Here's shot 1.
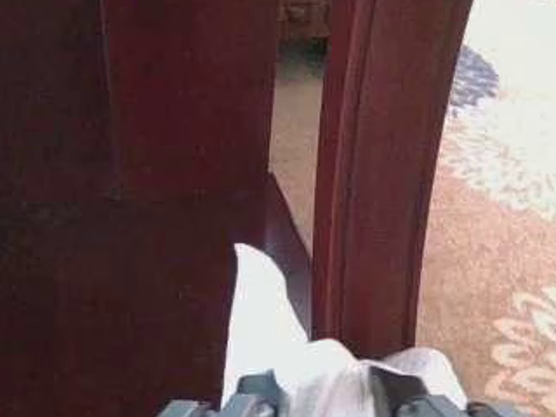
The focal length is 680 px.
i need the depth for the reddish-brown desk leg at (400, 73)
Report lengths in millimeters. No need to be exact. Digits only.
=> 373
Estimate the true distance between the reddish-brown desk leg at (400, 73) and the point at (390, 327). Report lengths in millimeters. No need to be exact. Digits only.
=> 182
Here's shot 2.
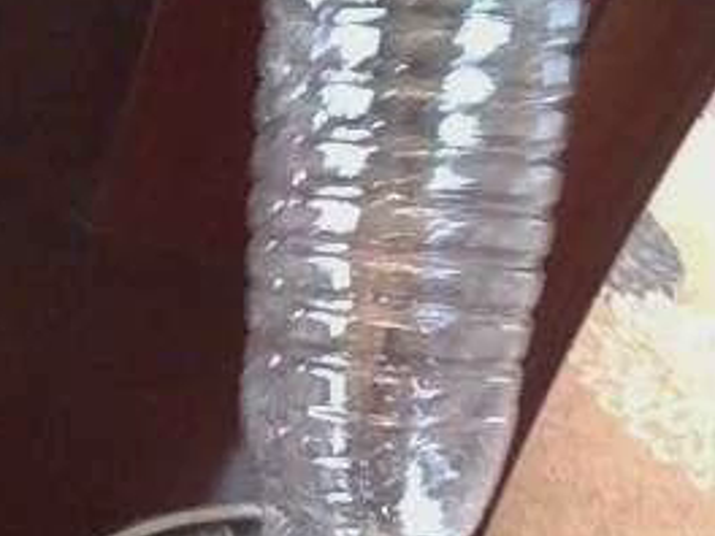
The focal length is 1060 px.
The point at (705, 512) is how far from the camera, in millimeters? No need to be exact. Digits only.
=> 941
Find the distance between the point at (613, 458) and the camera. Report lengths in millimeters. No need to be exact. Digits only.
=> 953
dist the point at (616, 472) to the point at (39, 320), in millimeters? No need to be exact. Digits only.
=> 524
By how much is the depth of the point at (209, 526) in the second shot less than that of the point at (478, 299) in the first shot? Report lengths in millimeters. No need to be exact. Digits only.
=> 459
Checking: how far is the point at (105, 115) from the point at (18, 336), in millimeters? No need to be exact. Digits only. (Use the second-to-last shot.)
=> 250
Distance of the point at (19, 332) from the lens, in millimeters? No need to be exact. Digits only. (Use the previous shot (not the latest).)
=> 645
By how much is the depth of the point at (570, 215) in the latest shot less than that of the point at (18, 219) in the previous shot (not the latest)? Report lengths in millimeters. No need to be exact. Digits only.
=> 345
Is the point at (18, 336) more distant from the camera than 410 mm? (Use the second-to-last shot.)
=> yes
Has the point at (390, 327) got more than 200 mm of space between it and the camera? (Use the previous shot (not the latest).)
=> yes
